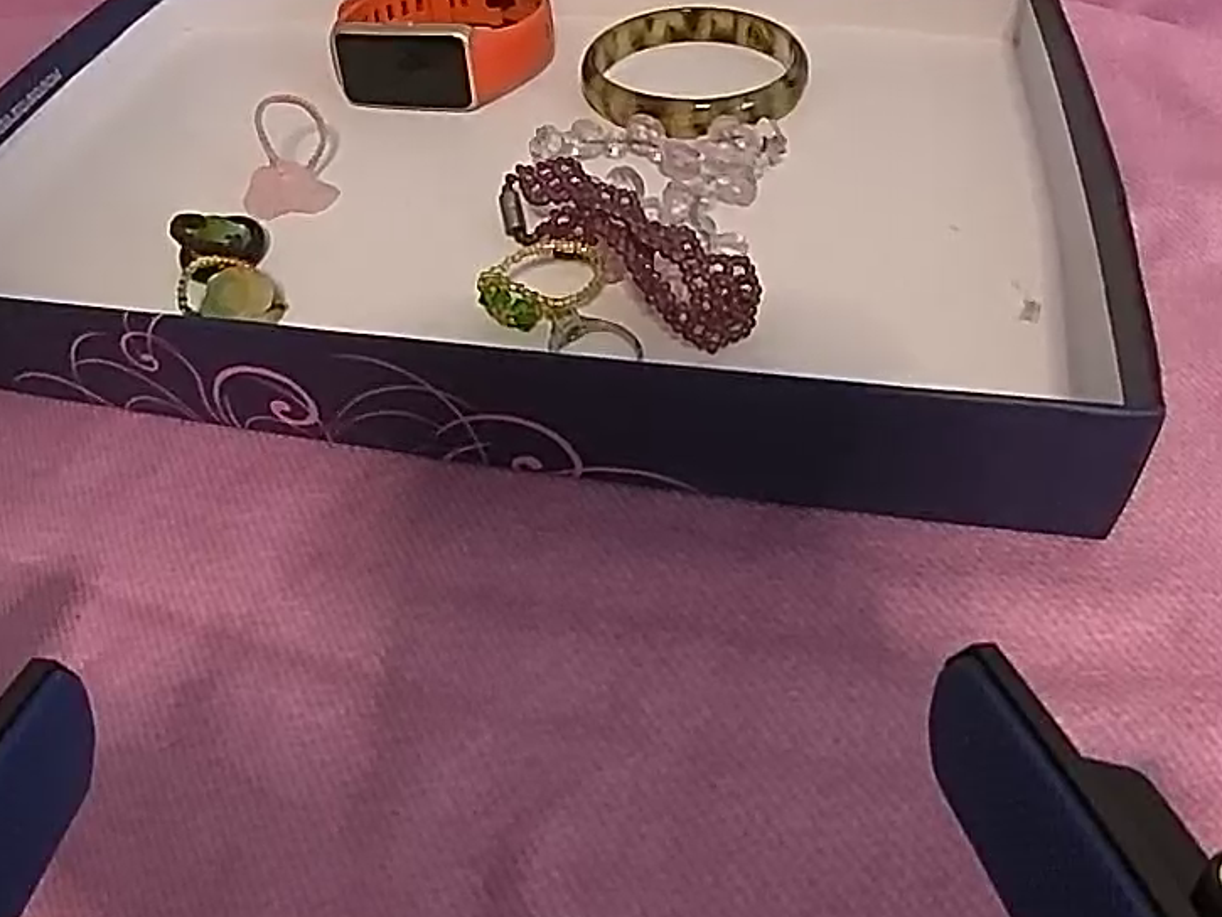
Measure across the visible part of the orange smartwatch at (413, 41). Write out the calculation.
Real size ≈ 6.2 cm
Edges: (332, 41), (553, 41)
Apparent size = 553 - 332 = 221 px
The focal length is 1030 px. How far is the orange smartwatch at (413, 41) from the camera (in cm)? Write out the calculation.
Distance = focal length · real size / apparent size = 1030 · 6.2 / 221 = 28.9 cm
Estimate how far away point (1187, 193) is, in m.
0.215
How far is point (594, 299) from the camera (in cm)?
21.5
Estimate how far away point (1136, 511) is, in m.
0.157
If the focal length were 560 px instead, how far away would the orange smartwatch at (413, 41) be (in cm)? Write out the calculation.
Distance = focal length · real size / apparent size = 560 · 6.2 / 221 = 15.7 cm
